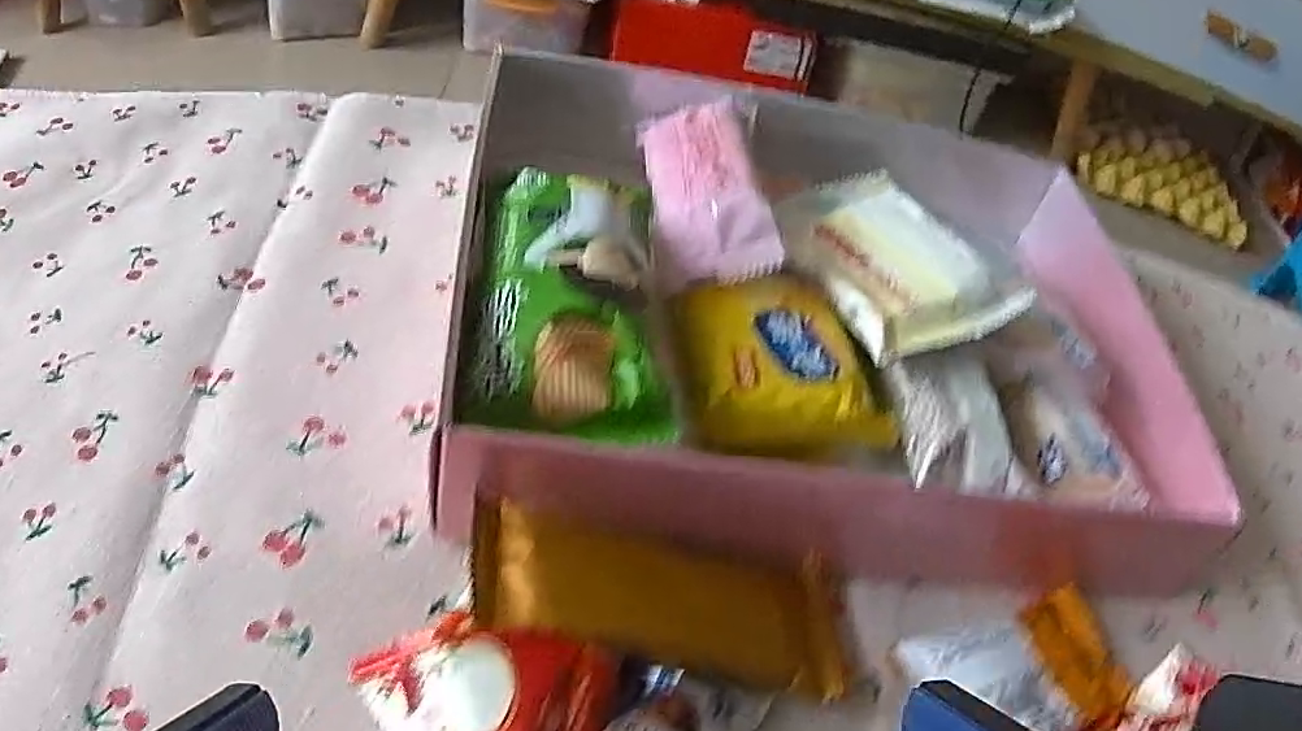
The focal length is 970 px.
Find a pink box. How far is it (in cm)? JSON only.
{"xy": [558, 113], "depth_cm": 36.7}
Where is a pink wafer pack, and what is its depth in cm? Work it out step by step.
Pixel: (716, 230)
Edges: (654, 210), (756, 183)
Apparent span = sqrt((756 - 654)^2 + (210 - 183)^2) = 106 px
True span: about 3.4 cm
Depth = focal length * true span / apparent span = 970 * 3.4 / 106 = 31.1 cm
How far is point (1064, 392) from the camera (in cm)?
31.2
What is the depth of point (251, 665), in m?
0.230
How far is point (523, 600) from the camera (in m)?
0.224
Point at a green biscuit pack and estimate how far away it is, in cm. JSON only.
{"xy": [558, 342], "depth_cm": 25.5}
